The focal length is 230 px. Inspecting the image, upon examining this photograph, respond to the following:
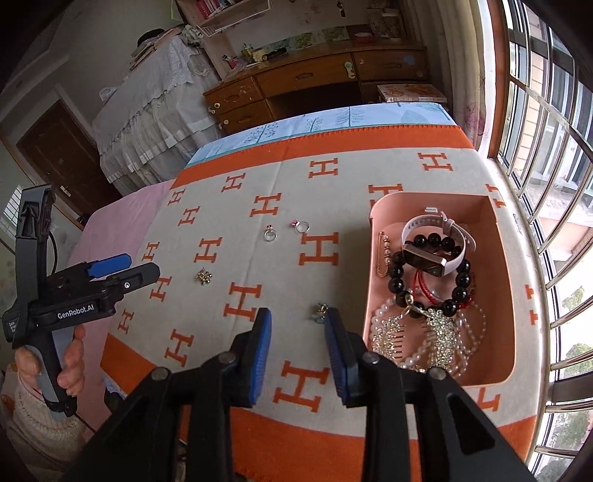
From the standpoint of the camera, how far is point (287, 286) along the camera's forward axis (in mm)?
250

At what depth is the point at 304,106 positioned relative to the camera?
3.781 ft

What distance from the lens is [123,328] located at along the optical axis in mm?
313

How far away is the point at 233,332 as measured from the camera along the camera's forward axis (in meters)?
0.242

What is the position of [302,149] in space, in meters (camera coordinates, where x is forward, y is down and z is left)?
(0.385, -0.195, -0.010)

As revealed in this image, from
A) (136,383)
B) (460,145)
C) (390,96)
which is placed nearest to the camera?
(136,383)

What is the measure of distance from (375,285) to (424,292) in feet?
0.164

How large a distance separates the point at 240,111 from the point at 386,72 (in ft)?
2.665

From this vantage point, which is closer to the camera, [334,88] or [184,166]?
[334,88]

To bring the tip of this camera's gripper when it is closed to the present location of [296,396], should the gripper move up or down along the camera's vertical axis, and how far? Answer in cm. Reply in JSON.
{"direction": "down", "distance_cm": 9.7}

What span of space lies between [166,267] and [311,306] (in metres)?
0.269

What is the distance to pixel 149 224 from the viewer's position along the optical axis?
2.363 ft

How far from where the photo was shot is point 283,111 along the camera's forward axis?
112.2 cm

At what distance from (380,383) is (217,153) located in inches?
23.35

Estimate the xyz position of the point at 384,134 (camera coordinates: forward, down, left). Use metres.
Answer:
(0.339, -0.215, -0.153)

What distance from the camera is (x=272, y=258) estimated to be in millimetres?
277

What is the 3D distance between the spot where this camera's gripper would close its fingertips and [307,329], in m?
0.096

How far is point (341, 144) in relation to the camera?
0.357 m

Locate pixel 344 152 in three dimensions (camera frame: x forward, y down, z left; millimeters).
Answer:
(341, -169, -78)

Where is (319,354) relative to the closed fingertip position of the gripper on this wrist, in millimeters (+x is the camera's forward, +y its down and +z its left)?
(71, 57, -20)

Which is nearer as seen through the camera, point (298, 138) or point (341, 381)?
point (341, 381)

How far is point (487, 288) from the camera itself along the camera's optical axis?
6.43 inches

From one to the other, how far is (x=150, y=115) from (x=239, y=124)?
674 mm

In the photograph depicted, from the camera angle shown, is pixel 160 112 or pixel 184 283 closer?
pixel 184 283

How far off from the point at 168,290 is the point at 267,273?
0.591ft

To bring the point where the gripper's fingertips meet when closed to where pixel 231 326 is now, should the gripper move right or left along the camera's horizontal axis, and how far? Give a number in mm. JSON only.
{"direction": "left", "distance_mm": 77}

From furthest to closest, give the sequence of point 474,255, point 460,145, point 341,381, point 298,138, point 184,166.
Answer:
1. point 184,166
2. point 298,138
3. point 460,145
4. point 474,255
5. point 341,381
